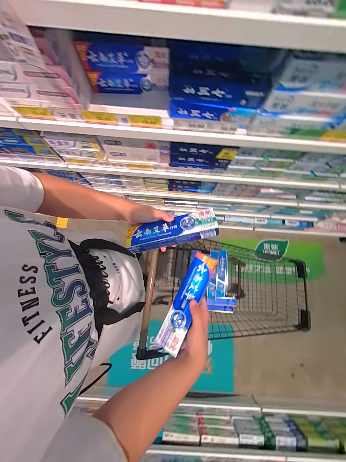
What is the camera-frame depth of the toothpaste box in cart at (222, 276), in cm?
73.9
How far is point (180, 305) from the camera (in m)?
0.352
